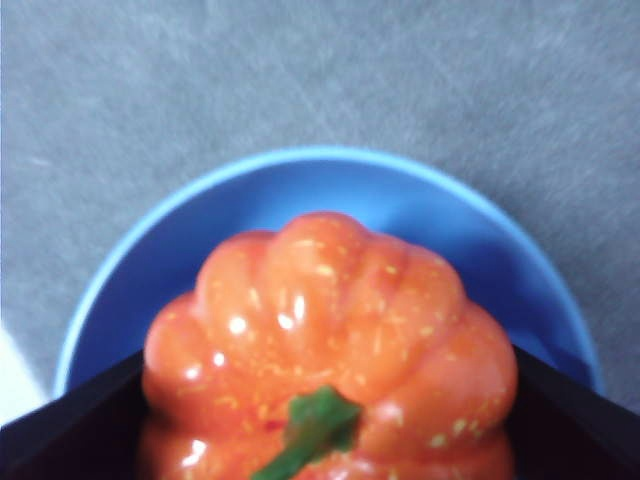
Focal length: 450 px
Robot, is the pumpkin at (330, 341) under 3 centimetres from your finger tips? No
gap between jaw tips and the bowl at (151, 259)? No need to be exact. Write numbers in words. Six centimetres
